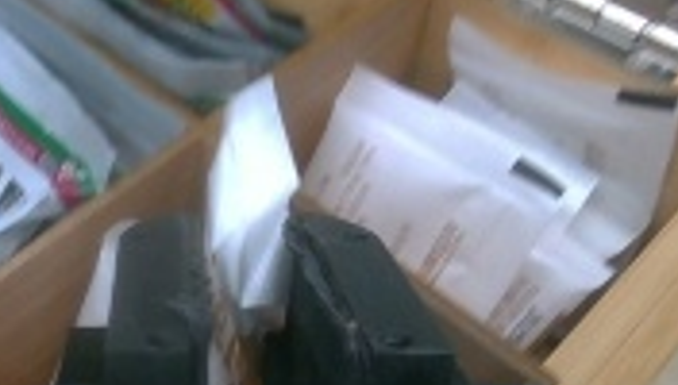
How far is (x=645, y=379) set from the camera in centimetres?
12.7

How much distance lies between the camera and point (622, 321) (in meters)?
0.133

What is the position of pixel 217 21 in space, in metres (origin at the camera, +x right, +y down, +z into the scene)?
(-0.029, -0.040, 0.195)

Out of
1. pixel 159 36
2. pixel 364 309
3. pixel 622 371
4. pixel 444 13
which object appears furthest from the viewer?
pixel 444 13

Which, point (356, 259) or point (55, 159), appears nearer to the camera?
point (356, 259)

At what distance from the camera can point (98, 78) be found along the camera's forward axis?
15.3 cm

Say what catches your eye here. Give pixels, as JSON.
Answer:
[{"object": "thin white packet", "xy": [248, 171]}]

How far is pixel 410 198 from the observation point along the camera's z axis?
0.561ft

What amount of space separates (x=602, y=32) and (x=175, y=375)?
0.424 feet

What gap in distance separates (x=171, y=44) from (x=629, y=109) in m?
0.087

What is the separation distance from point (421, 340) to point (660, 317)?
0.228 ft

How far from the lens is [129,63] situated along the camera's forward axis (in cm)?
15.7

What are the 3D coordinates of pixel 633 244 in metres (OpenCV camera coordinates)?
(0.058, 0.011, 0.184)

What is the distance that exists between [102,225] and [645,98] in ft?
0.334

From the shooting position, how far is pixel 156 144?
0.486ft

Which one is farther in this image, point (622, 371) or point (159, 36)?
point (159, 36)

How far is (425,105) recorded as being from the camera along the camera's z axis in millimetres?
176

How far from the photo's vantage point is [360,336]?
0.078 m
